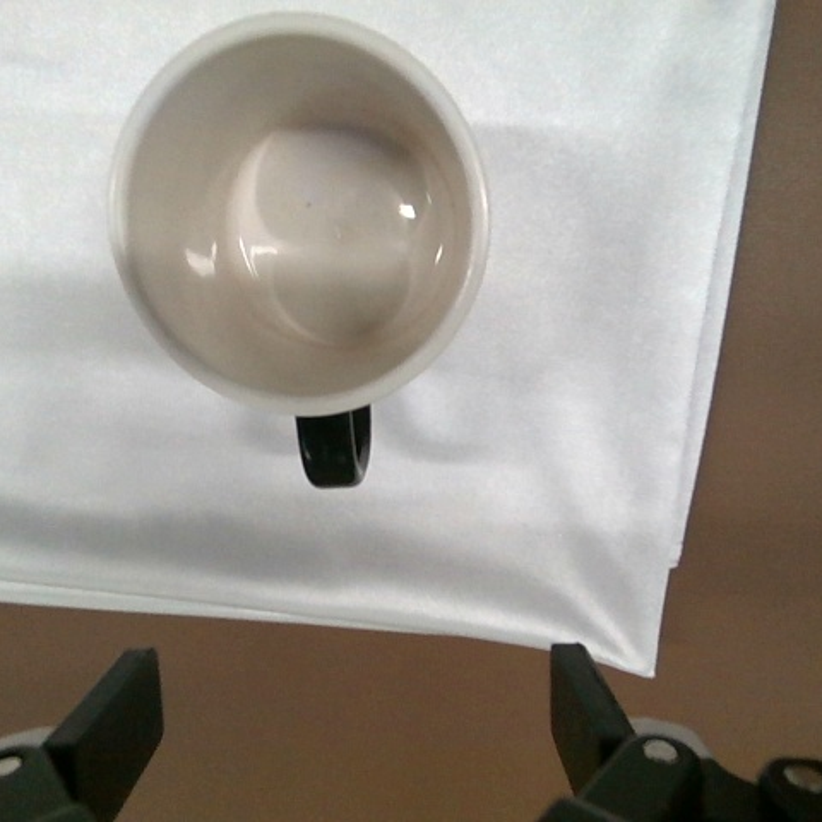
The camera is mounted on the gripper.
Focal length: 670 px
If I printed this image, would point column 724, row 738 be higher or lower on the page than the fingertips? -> lower
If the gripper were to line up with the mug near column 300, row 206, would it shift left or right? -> left
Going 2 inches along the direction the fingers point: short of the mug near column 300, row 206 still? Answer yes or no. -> yes
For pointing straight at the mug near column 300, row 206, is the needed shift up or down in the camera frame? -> up
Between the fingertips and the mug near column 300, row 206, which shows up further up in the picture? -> the mug near column 300, row 206
